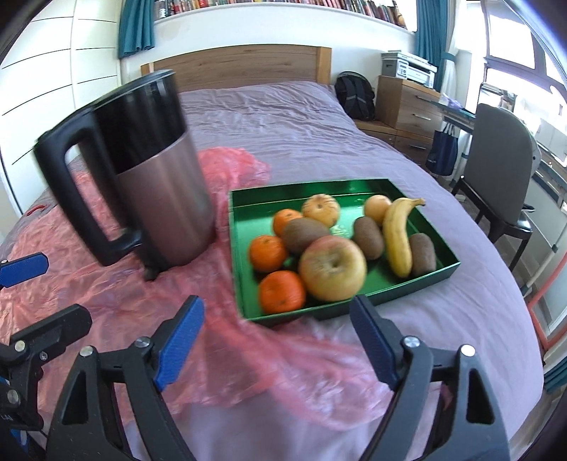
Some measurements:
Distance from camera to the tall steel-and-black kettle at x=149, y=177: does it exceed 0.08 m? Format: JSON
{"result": true}
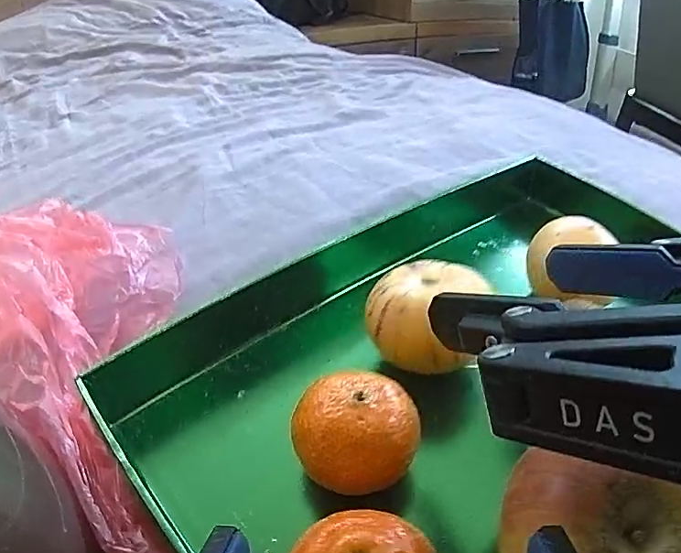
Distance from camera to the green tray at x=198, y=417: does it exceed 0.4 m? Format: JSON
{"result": false}
